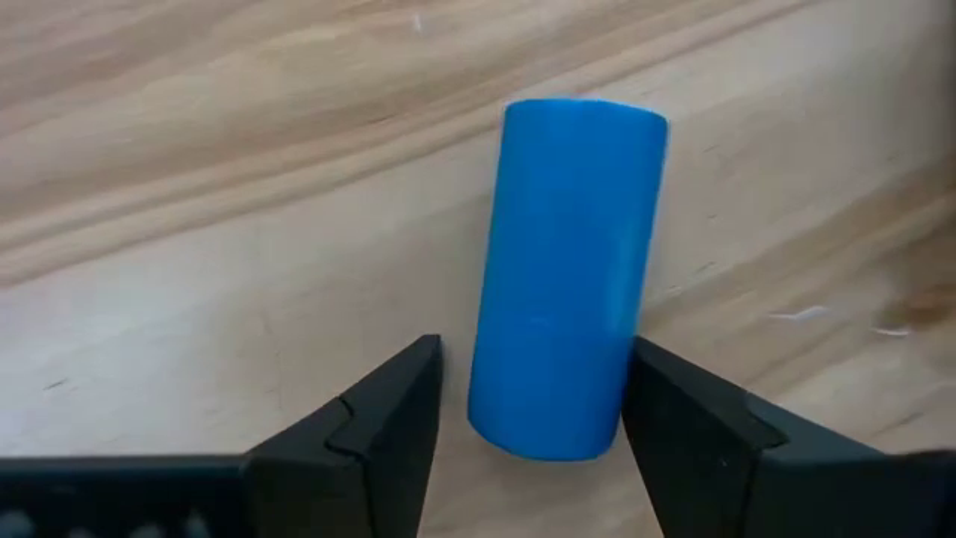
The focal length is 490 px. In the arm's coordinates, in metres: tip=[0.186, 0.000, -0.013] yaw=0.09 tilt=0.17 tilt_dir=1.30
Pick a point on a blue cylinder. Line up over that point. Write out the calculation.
Blue cylinder: pixel (569, 277)
Spot straight below the gripper: (534, 351)
Error right in the picture ~ 0.003 m
Error up in the picture ~ 0.022 m
Picture right, in the arm's axes = (cos(yaw), sin(yaw)) = (cos(0.09), sin(0.09)) = (0.996, 0.090)
Picture up, in the arm's axes = (-sin(yaw), cos(yaw)) = (-0.090, 0.996)
Move = error right * picture right + error up * picture up = 0.003 * (0.996, 0.090) + 0.022 * (-0.090, 0.996) = (0.001, 0.022) m
Goal = tip + move = (0.186, 0.000) + (0.001, 0.022) = (0.187, 0.022) m
Distance to move = sqrt(0.001**2 + 0.022**2) = 0.022 m
Lined up already (within 0.02 m)? 0.022 >= 0.02, so no
